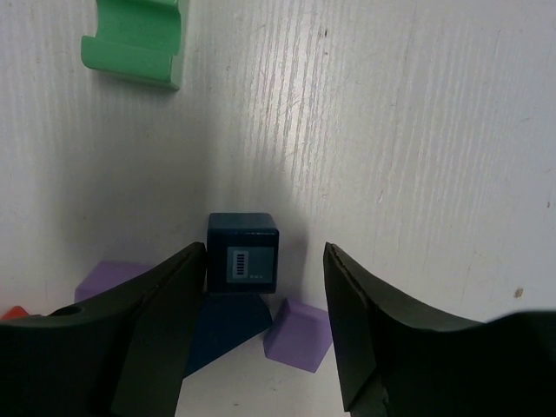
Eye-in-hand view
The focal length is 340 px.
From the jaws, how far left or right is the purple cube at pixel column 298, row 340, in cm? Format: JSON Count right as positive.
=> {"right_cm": 1.7}
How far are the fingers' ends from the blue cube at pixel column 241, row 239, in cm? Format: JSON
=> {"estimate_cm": 1.5}
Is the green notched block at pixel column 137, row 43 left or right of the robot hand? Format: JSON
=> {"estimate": "left"}
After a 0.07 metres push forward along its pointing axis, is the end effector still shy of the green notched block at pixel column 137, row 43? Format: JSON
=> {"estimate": false}
